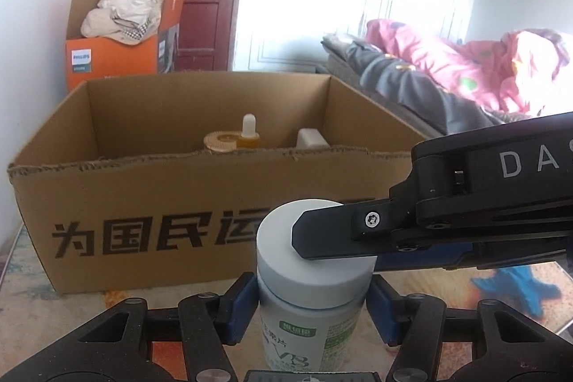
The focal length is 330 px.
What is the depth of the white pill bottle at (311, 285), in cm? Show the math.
True span ≈ 4.0 cm
Opposite edges: (259, 285), (368, 285)
Span in pixels = 368 - 259 = 109 px
Distance from the camera = focal length * true span / span in pixels = 330 * 4.0 / 109 = 12.1 cm
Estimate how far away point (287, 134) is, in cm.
41.6
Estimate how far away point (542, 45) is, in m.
0.64
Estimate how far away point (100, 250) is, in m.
0.18
